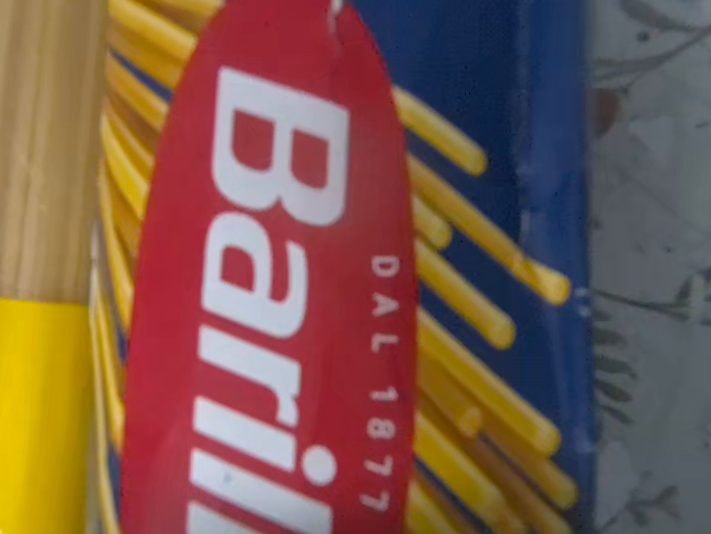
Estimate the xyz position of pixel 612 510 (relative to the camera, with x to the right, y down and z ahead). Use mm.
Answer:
(45, 41, 123)

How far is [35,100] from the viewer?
4.59 inches

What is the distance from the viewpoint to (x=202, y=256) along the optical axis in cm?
7.3

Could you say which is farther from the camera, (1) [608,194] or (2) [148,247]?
(1) [608,194]

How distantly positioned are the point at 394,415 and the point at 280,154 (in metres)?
0.028

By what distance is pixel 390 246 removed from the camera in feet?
0.241

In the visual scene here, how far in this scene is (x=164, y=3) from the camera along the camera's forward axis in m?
0.082

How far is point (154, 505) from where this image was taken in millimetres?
69

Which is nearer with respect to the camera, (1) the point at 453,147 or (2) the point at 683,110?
(1) the point at 453,147

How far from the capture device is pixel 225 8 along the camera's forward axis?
79 millimetres

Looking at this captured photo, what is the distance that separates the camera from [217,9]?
3.12 inches

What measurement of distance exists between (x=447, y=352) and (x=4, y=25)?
9.4cm

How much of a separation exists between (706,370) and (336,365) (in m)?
0.081

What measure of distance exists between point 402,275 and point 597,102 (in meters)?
0.072

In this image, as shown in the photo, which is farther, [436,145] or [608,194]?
[608,194]

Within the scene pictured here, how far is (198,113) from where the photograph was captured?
3.04 inches

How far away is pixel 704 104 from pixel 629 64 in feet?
0.045

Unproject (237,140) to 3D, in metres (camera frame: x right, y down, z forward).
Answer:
(-0.013, -0.012, 0.076)

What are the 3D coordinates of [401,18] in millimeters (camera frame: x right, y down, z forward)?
(4, -24, 78)

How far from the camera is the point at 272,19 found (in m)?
0.078
